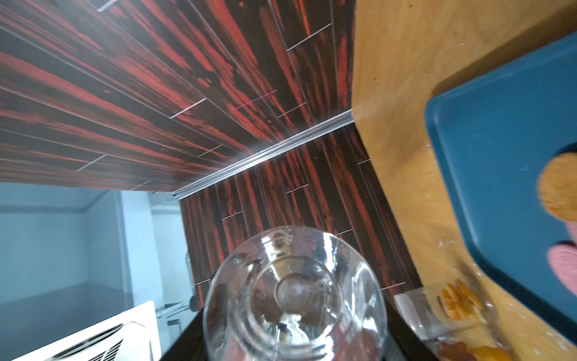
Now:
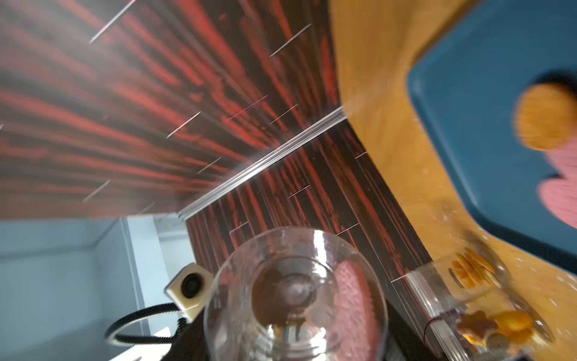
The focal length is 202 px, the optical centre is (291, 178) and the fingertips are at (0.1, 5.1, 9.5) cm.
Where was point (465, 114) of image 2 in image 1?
[484, 158]
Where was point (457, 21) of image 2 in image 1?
[496, 66]
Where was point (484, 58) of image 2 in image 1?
[517, 111]
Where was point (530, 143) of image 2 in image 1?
[550, 209]
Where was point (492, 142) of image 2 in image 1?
[508, 192]
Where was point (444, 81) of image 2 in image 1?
[466, 119]
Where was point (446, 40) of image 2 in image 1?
[477, 81]
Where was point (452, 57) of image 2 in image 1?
[481, 99]
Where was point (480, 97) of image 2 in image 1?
[504, 146]
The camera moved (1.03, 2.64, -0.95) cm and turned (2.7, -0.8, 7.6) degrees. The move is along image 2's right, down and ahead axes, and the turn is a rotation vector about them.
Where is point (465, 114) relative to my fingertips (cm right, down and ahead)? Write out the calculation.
In image 1: (484, 158)
Lens distortion: small, but non-square pixels can throw off triangulation
Depth by eye ~ 21.2 cm
Right of the camera ~ 18.3 cm
Down from the camera ~ -6.3 cm
From the fingertips = (right, down, depth) - fingertips = (18.3, -6.3, 21.2) - (0.1, 5.1, 9.5) = (18.2, -11.4, 11.7) cm
Between the fingers? no
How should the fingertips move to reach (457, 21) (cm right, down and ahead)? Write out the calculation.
In image 1: (496, 66)
Lens distortion: small, but non-square pixels can throw off triangulation
Depth by eye ~ 17.2 cm
Right of the camera ~ 14.1 cm
Down from the camera ~ -12.6 cm
From the fingertips = (right, down, depth) - fingertips = (14.1, -12.6, 17.2) - (0.1, 5.1, 9.5) = (14.0, -17.7, 7.7) cm
Between the fingers? no
